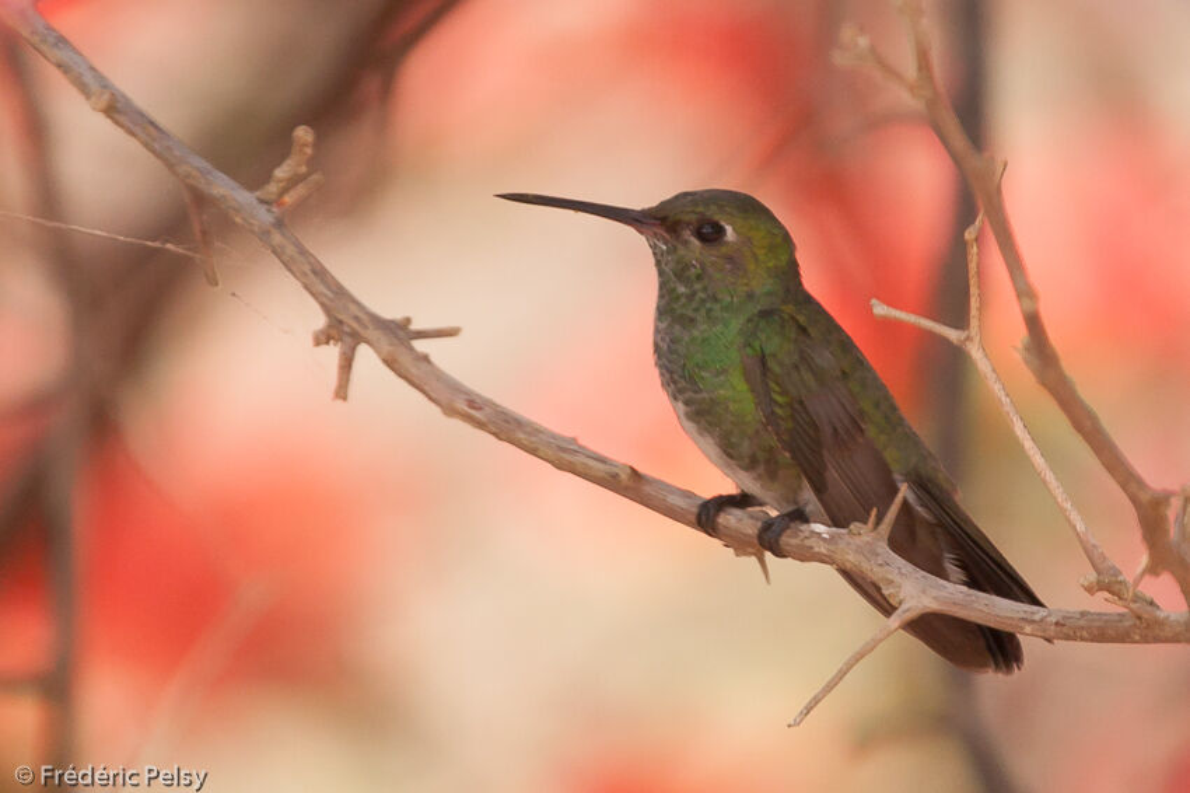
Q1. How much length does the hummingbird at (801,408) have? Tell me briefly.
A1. Around 9.5 cm, longest side.

